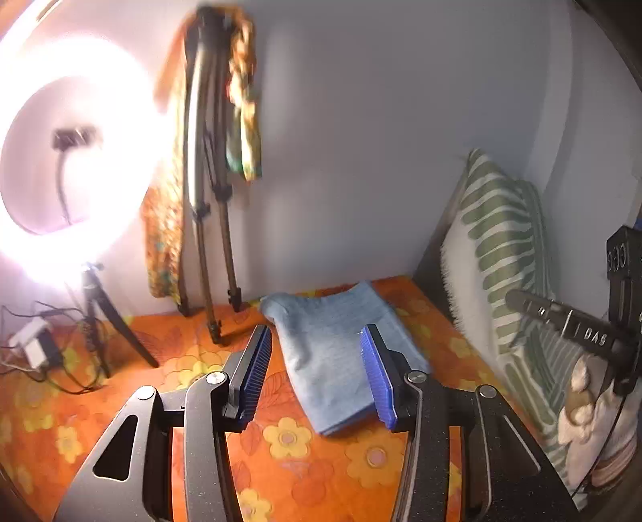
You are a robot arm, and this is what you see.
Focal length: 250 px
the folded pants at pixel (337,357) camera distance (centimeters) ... 38.7
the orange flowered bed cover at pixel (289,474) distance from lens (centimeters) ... 24.8
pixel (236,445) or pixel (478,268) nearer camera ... pixel (236,445)
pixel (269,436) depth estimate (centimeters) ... 29.1
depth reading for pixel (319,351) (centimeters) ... 39.0
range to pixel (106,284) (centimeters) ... 32.7
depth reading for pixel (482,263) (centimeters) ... 51.9
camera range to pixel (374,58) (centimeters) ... 28.9
